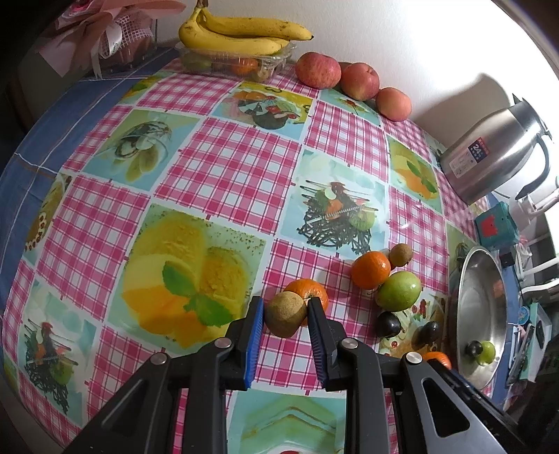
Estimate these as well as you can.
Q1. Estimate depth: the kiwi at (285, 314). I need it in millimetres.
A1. approximately 112 mm

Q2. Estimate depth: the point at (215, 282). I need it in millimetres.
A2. approximately 165 mm

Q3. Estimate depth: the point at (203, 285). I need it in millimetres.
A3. approximately 162 mm

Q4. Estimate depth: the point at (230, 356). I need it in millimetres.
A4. approximately 72 mm

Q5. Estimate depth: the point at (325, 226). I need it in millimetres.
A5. approximately 207 mm

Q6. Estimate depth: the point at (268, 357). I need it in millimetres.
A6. approximately 156 mm

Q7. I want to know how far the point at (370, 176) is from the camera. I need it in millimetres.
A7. approximately 248 mm

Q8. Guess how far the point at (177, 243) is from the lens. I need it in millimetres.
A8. approximately 167 mm

